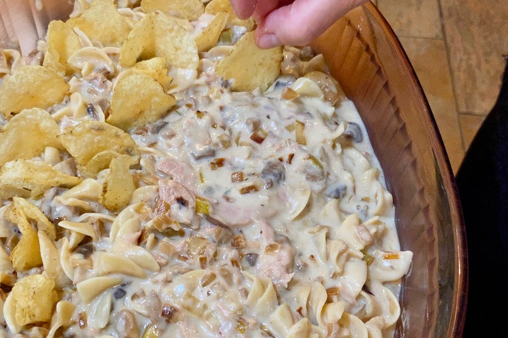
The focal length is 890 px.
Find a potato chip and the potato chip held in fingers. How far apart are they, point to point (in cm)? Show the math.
Potato chip: pixel (29, 179), depth ~ 41.7 cm
Potato chip held in fingers: pixel (250, 65), depth ~ 45.9 cm
Gap in the image plane ~ 12.3 cm
Depth gap = 45.9 - 41.7 = 4.2 cm
Total distance = sqrt(gap in the image plane**2 + depth gap**2) = sqrt(12.3**2 + 4.2**2) = 13.0 cm
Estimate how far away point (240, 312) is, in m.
0.39
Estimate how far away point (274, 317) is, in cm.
39.3
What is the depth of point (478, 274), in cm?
49.0
